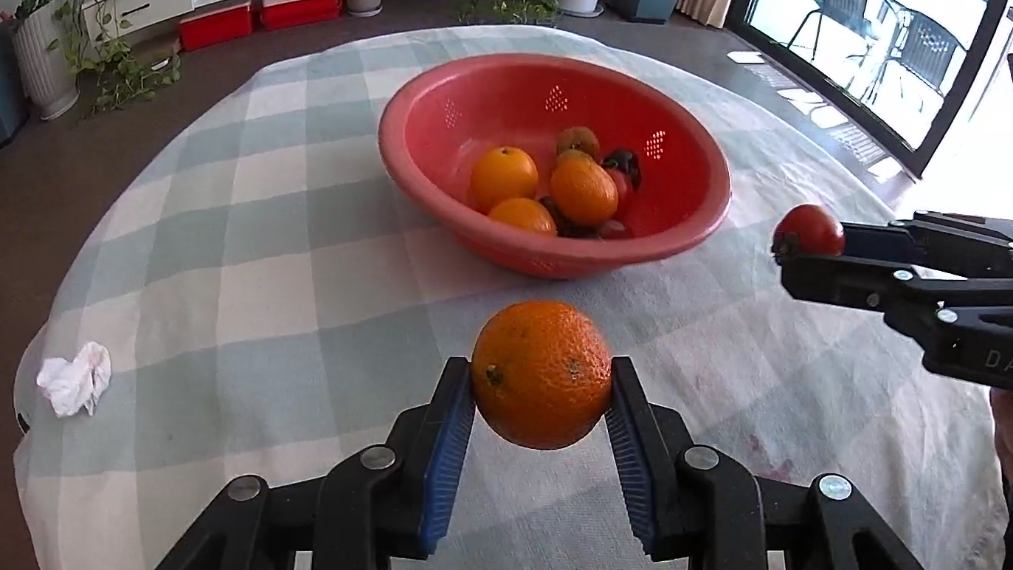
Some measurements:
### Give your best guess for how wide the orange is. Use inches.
1.3 in

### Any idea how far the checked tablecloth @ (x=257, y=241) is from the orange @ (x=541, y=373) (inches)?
7.9 in

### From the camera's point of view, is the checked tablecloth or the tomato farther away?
the checked tablecloth

